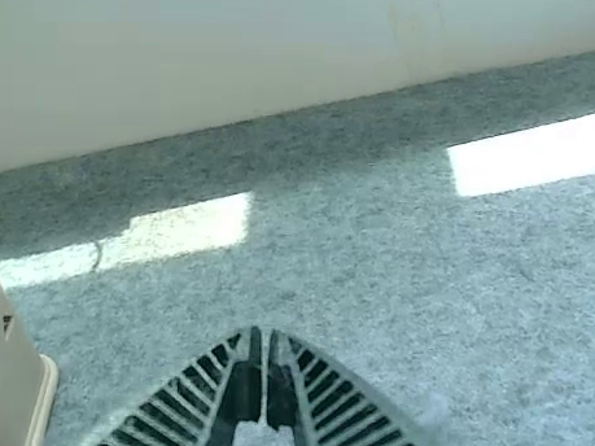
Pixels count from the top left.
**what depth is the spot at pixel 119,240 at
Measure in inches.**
14.0

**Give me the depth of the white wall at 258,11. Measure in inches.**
16.7

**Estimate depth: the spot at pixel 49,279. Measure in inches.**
13.1

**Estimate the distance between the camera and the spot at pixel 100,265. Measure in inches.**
13.3

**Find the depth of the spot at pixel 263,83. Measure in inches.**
18.0

